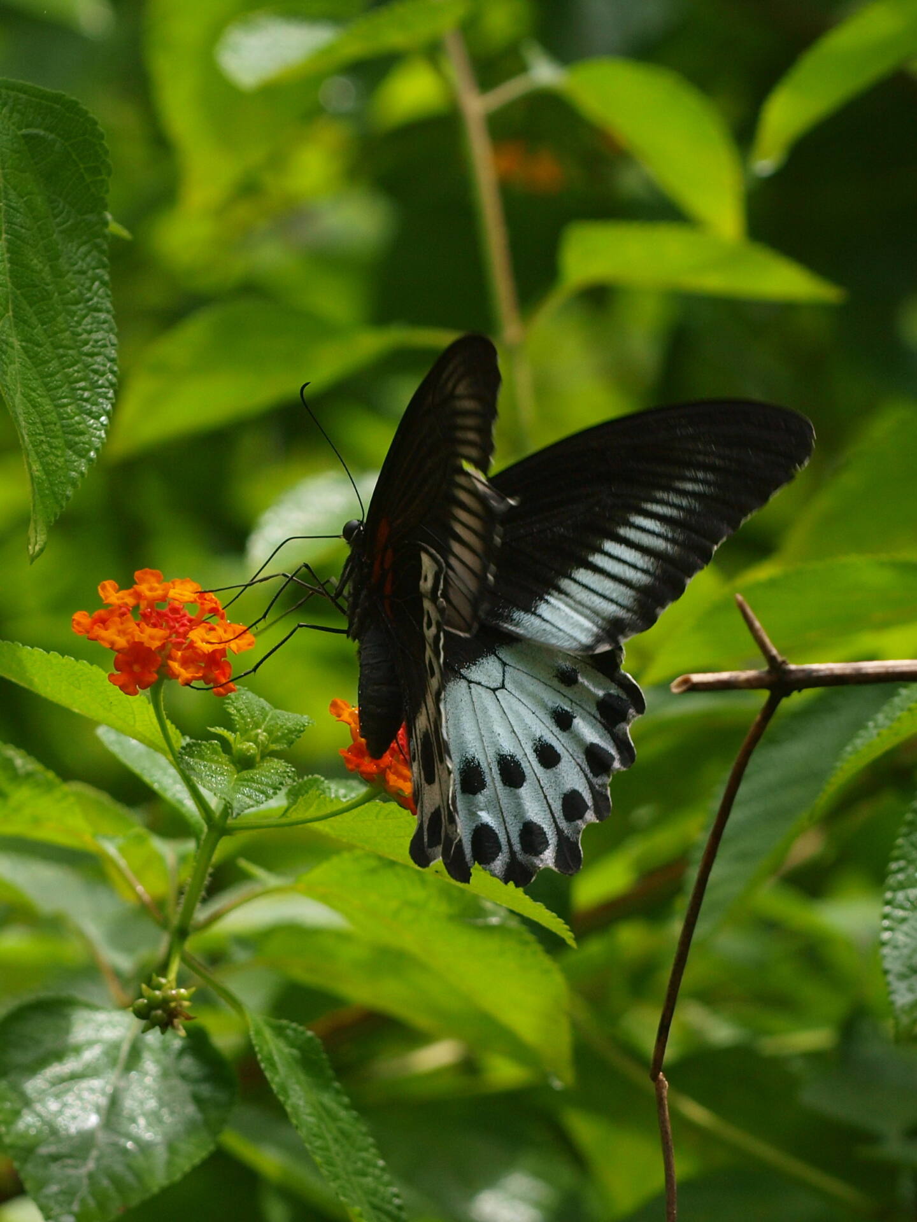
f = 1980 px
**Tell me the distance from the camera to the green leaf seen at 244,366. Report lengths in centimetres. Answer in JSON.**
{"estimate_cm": 42.7}

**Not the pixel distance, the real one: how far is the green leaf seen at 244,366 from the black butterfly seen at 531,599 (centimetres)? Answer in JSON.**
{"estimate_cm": 11.7}

